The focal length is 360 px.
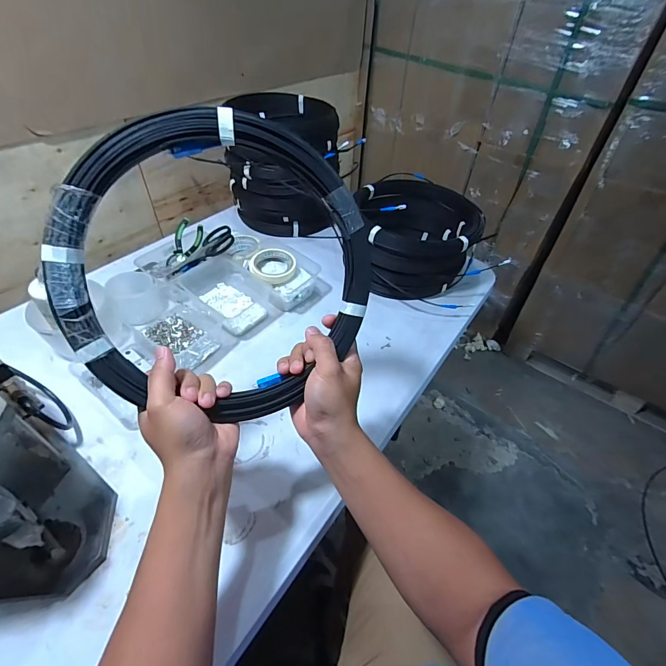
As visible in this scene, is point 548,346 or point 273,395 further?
point 548,346

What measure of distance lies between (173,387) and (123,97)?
2.684ft

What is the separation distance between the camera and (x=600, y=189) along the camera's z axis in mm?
1111

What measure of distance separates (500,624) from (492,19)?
1419 mm

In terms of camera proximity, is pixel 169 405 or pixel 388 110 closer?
pixel 169 405

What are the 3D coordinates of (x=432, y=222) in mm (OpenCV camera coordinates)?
(255, -282, 910)

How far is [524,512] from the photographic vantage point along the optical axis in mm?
1171

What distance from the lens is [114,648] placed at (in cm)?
28.0

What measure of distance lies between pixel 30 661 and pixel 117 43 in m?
1.04

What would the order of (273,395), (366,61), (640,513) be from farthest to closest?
(366,61)
(640,513)
(273,395)

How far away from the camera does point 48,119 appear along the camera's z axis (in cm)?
71.6

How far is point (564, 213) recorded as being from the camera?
1.20 meters

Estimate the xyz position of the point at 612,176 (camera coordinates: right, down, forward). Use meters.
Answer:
(0.844, -0.473, 1.077)

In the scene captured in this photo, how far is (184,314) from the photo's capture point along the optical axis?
2.408ft

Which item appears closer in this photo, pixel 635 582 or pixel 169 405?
pixel 169 405

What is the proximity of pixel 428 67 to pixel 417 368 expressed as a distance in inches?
44.70

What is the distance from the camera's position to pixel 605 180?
3.582 ft

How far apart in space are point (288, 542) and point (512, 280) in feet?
4.47

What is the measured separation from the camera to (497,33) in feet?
3.44

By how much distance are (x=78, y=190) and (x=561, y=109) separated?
4.305 feet

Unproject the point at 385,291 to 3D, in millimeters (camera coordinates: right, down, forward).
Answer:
(119, -93, 798)

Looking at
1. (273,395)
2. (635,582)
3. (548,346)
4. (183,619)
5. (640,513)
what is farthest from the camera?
(548,346)

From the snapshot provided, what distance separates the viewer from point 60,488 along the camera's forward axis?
1.573 ft
